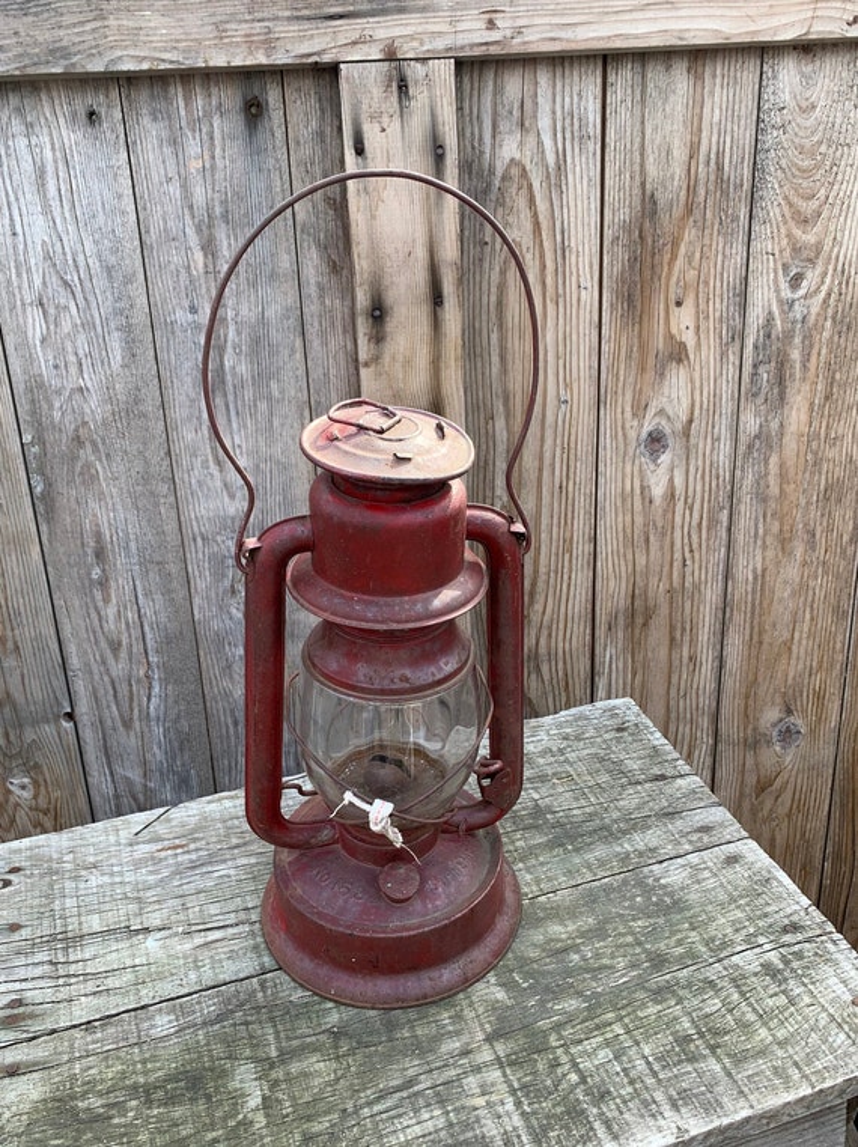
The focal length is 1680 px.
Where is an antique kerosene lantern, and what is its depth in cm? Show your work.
Pixel: (384, 694)
Edge pixels: (378, 170), (390, 1001)
Apparent size = √((390 - 378)² + (1001 - 170)²) = 831 px
Physical size ≈ 43.6 cm
Depth = focal length × physical size / apparent size = 1680 × 43.6 / 831 = 88.1 cm
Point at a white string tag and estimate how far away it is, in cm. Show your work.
Pixel: (377, 818)
Edge pixels: (345, 792), (419, 861)
Apparent size = √((419 - 345)² + (861 - 792)²) = 101 px
Physical size ≈ 5.1 cm
Depth = focal length × physical size / apparent size = 1680 × 5.1 / 101 = 84.8 cm
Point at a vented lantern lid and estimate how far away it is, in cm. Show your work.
Pixel: (387, 444)
Edge pixels: (301, 435), (473, 453)
Apparent size = √((473 - 301)² + (453 - 435)²) = 173 px
Physical size ≈ 8.4 cm
Depth = focal length × physical size / apparent size = 1680 × 8.4 / 173 = 81.6 cm
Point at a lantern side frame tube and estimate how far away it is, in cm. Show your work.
Pixel: (502, 667)
Edge pixels: (492, 824), (505, 514)
Apparent size = √((505 - 492)² + (824 - 514)²) = 310 px
Physical size ≈ 16.5 cm
Depth = focal length × physical size / apparent size = 1680 × 16.5 / 310 = 89.4 cm
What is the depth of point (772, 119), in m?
1.017
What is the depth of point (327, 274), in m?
0.994
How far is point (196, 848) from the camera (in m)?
0.997
